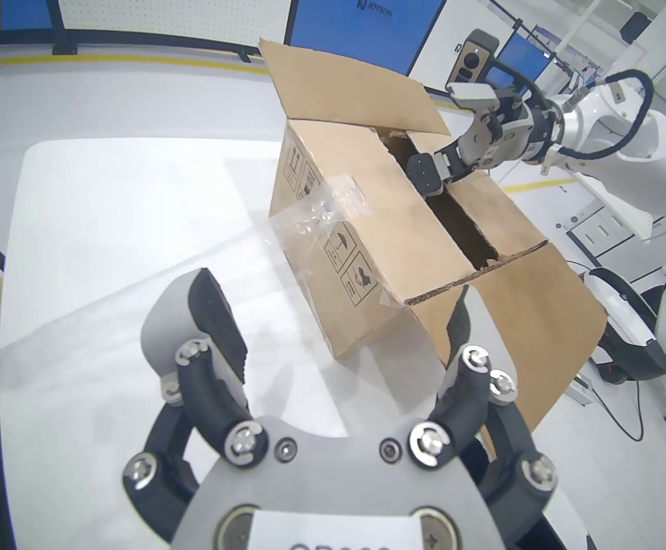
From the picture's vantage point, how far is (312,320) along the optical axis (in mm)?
334

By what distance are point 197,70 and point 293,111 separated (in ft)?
6.873

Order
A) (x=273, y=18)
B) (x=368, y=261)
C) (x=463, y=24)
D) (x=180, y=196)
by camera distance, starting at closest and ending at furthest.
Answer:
(x=368, y=261)
(x=180, y=196)
(x=273, y=18)
(x=463, y=24)

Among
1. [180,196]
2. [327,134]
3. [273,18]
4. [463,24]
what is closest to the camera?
[327,134]

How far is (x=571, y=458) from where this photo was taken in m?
1.059

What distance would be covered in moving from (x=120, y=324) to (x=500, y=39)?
4633mm

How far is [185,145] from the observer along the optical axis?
411mm

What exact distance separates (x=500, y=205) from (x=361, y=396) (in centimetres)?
32.5

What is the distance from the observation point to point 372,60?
2.457 m

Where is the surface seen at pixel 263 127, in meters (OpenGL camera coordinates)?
(-0.494, 0.957, -1.580)

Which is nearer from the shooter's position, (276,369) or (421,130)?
(276,369)

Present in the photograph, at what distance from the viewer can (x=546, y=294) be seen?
10.52 inches

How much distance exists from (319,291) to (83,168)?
376 millimetres

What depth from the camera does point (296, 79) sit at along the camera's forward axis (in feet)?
0.951

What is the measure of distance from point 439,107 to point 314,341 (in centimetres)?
391.5

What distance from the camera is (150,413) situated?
0.738 ft

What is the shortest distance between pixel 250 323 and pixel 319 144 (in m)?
0.222

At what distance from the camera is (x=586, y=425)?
1186 millimetres

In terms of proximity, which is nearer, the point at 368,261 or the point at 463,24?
the point at 368,261

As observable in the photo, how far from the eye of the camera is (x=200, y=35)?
165.3 cm

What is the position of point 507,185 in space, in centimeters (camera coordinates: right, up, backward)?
(177.8, 95.4, -257.6)

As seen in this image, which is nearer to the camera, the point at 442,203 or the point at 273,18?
the point at 442,203

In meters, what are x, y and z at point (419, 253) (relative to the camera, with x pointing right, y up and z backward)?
(0.075, 0.020, -0.233)
